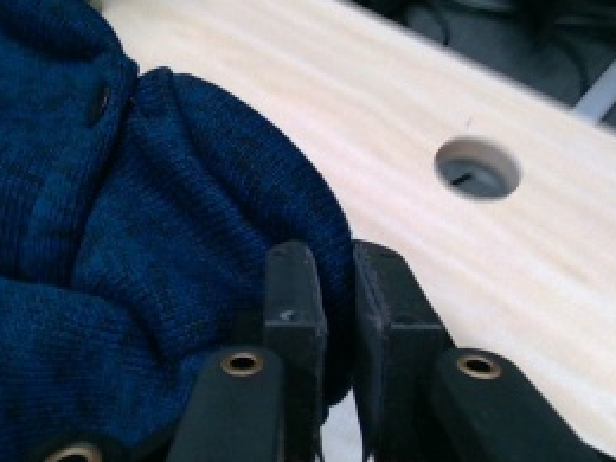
Measured from the camera, the point at (605, 167) is 0.321 m away.
The depth gap between the point at (588, 316) and the farther point at (422, 181) is 0.046 m.
The point at (427, 219) sits 0.290 m from the camera.
